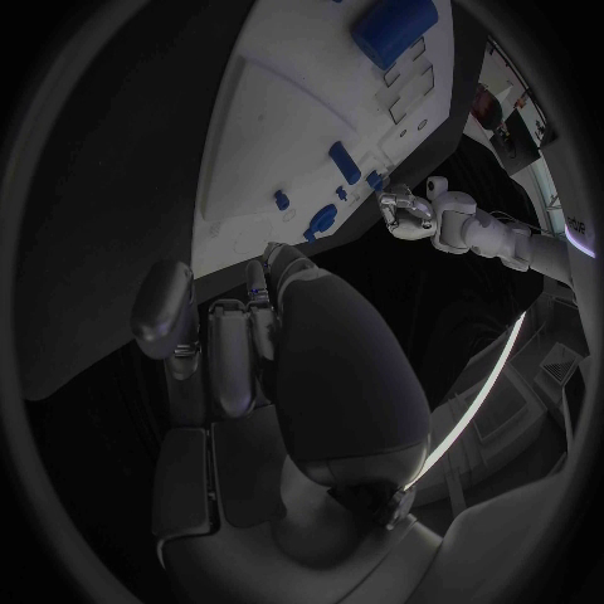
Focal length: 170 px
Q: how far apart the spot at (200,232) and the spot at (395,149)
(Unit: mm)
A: About 311 mm apart.
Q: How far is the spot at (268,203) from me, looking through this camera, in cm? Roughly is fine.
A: That's 16 cm.
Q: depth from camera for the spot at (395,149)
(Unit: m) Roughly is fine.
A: That's 0.21 m.
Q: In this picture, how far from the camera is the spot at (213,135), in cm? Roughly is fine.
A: Approximately 8 cm.
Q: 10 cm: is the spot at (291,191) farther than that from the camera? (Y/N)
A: Y
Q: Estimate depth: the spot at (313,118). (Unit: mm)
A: Roughly 104 mm.
